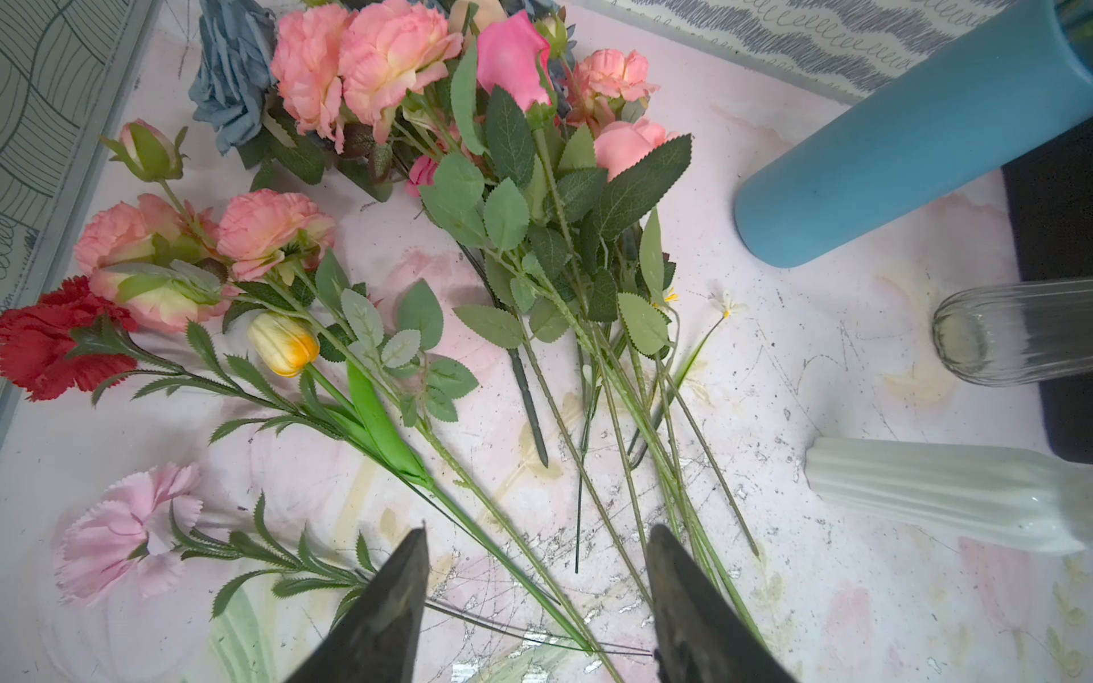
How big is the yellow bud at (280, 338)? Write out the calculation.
Real size ≈ 4.3 cm
Opposite edges: (259, 314), (305, 366)
Size in the image = √((305 − 259)² + (366 − 314)²) = 69 px
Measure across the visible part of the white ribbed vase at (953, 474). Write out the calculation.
Real size ≈ 5.5 cm
Opposite edges: (943, 528), (960, 445)
Size in the image = √((960 − 943)² + (528 − 445)²) = 85 px
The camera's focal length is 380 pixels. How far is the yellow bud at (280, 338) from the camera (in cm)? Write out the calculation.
Depth = focal length × real size ÷ size in the image = 380 × 4.3 ÷ 69 = 23.7 cm
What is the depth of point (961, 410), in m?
0.428
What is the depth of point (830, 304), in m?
0.409
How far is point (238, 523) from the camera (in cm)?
25.4
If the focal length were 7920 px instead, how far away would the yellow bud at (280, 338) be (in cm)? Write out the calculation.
Depth = focal length × real size ÷ size in the image = 7920 × 4.3 ÷ 69 = 493.6 cm
